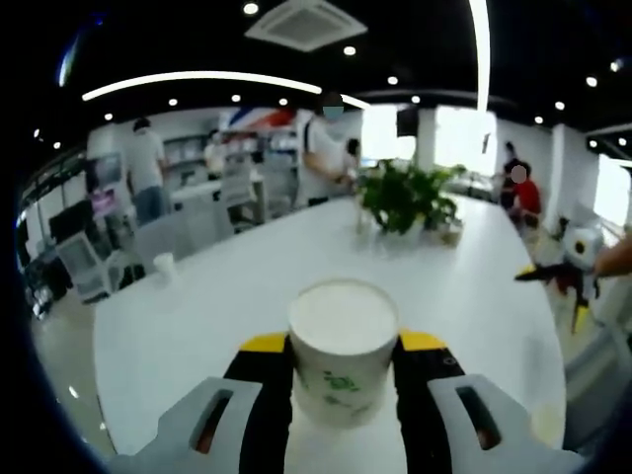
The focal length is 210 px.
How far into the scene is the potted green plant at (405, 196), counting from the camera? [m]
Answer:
0.641 meters.
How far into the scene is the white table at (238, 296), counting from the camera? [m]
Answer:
0.492 meters.
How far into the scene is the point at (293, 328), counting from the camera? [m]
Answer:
0.085 meters.
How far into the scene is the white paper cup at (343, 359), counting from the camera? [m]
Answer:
0.074 meters.
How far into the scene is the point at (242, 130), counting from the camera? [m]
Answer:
4.270 meters.
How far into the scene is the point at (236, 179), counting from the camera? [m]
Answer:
2.457 meters.
